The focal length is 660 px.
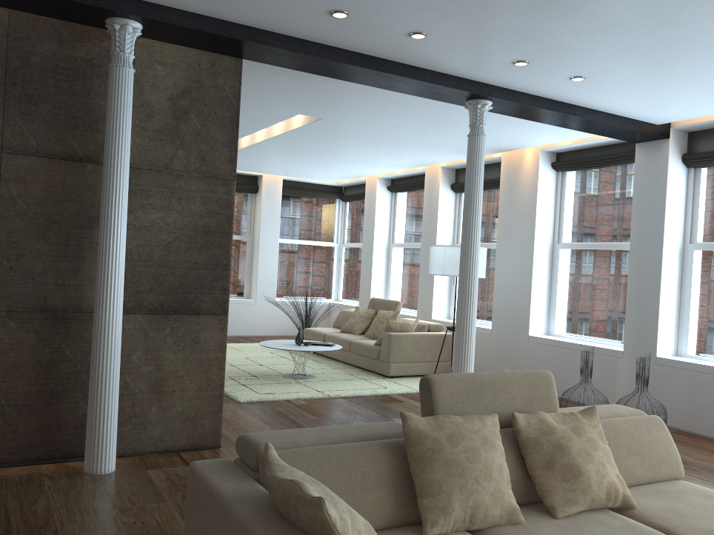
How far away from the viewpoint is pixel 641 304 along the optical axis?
6854 mm

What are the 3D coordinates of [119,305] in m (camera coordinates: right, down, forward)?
(-1.53, 0.24, 4.22)

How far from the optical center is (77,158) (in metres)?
4.33

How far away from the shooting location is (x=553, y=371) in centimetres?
785

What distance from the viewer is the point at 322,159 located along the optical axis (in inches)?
391

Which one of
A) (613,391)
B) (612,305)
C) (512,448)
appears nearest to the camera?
(512,448)

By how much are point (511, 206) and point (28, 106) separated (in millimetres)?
6060

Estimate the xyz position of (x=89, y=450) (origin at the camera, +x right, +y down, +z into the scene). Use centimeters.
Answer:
(-170, 116, 416)

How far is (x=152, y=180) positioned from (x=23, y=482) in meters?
2.09

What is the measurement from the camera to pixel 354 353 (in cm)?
908

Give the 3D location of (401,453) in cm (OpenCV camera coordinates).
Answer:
(19, 78, 274)

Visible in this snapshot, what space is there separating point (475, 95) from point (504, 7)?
1585 mm

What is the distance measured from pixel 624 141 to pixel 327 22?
451 centimetres

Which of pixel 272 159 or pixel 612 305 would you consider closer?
pixel 612 305

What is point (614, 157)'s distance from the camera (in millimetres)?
7501

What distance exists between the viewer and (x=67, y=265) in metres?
4.32

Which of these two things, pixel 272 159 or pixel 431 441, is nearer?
pixel 431 441

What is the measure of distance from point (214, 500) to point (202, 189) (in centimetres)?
285

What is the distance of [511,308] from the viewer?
28.0 ft

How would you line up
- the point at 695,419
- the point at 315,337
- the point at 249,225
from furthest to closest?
the point at 249,225 > the point at 315,337 > the point at 695,419

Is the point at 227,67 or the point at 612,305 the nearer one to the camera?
the point at 227,67

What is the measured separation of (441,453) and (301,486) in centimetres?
85

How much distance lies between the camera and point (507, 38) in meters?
4.41
